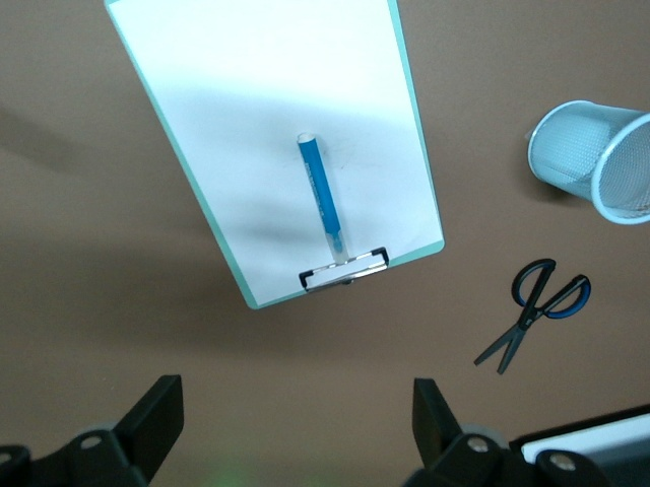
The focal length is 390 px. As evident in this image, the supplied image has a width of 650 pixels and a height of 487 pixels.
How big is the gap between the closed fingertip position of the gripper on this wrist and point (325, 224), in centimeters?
23.8

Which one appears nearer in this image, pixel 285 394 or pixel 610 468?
pixel 285 394

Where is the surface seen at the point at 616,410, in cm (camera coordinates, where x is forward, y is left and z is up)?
(55.5, -41.3, -23.6)

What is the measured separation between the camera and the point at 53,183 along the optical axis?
36.0 cm

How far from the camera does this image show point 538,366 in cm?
50.8

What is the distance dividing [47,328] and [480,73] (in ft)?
1.68

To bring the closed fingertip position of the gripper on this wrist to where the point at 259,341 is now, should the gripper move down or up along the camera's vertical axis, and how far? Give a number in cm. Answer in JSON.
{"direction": "down", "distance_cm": 5.1}

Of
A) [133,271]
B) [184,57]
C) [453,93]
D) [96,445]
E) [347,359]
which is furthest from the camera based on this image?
[347,359]

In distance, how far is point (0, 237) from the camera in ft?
1.24

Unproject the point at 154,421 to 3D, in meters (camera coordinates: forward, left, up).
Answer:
(0.125, 0.056, -0.057)

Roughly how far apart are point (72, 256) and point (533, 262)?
19.33 inches

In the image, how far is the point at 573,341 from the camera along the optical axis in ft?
1.62

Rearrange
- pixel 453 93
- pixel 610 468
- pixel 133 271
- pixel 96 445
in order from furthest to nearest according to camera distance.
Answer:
pixel 610 468, pixel 133 271, pixel 453 93, pixel 96 445

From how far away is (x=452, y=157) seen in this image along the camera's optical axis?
1.258ft

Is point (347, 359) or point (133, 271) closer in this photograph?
point (133, 271)

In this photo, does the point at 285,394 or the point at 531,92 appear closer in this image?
the point at 531,92

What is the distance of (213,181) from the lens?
371mm

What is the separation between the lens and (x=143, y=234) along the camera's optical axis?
0.39m

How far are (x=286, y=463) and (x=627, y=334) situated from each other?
48.0cm

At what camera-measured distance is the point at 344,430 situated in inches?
20.66

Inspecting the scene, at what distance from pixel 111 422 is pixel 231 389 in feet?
0.52

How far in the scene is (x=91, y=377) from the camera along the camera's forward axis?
453 millimetres

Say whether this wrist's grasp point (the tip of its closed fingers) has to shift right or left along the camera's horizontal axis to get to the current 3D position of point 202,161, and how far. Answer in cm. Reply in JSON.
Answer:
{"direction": "left", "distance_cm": 10.5}

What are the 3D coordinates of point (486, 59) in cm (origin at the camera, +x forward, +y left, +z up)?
(34.9, -14.3, 16.7)

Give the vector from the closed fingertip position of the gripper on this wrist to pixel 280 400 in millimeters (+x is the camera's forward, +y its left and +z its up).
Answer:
(328, 48, -135)

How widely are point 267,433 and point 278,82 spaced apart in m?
0.43
